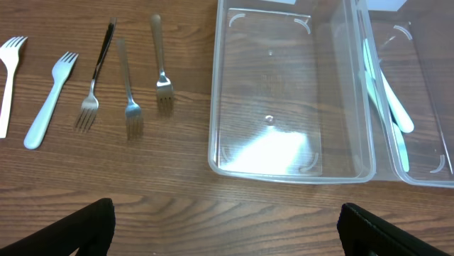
What depth would a depth sensor at the camera report for the pale fork at pixel x=164, y=88?
Options: 25 cm | 36 cm
Answer:
36 cm
What tool-frame translation puts the tip on the metal handle at pixel x=154, y=20?
Options: right 13 cm, down 7 cm and forward 36 cm | left 13 cm, down 7 cm and forward 36 cm | right 13 cm, up 7 cm and forward 36 cm | left 13 cm, up 7 cm and forward 36 cm
Answer:
left 13 cm, up 7 cm and forward 36 cm
Which direction and how far sideways to align the fingertips with the pale fork at pixel x=164, y=88?
Options: left 10 cm | right 10 cm
Answer:
left 10 cm
Along the tool's pointing axis, how far past the tip is the metal fork at pixel x=89, y=107?
Options: 7 cm | 25 cm | 13 cm
Answer:
25 cm
